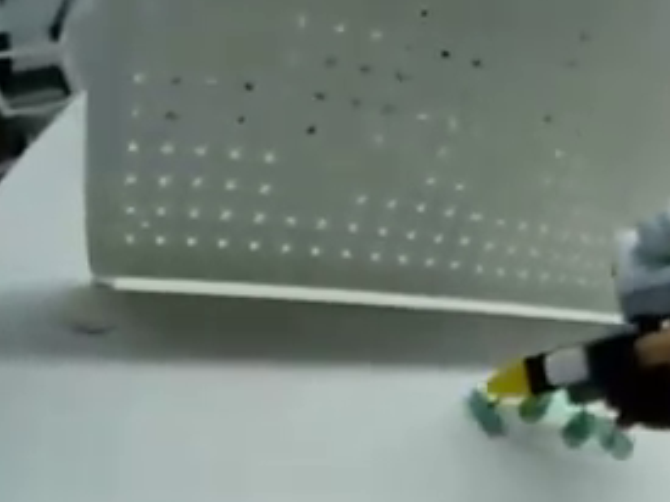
Please tell me the depth of the spot at 47,398 as seen from the camera. Answer in centimeters. A rough figure will do.

The depth is 32 cm.

Identify the one closer to the camera: the spot at 427,434 or the spot at 69,459.

The spot at 69,459, it seems.

closest to cam between the spot at 554,276 and the spot at 515,147?

The spot at 515,147 is closest.

Distance of the spot at 37,288 from the lens? Answer in centimeters. A rough figure will do.

Around 40 cm.

Let me know the depth of the spot at 281,171. Answer in centimeters. A rough figure will do.

I'd estimate 39 cm.

